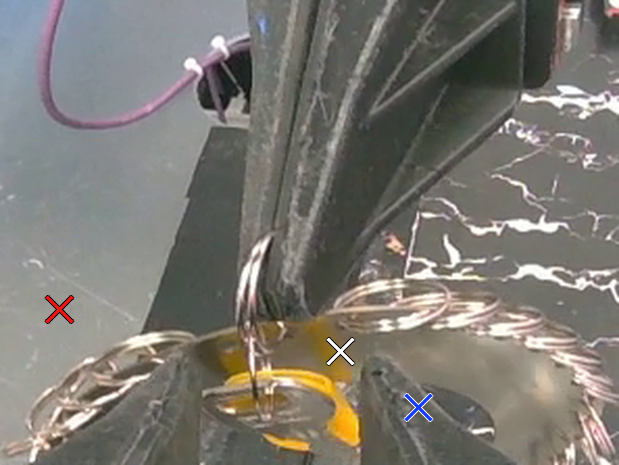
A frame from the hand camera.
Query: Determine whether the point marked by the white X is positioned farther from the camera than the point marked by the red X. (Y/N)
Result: N
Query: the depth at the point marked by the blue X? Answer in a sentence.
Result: From the lens, the point marked by the blue X is about 11.4 cm away.
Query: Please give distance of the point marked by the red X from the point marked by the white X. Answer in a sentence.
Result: The point marked by the red X and the point marked by the white X are 39.8 cm apart.
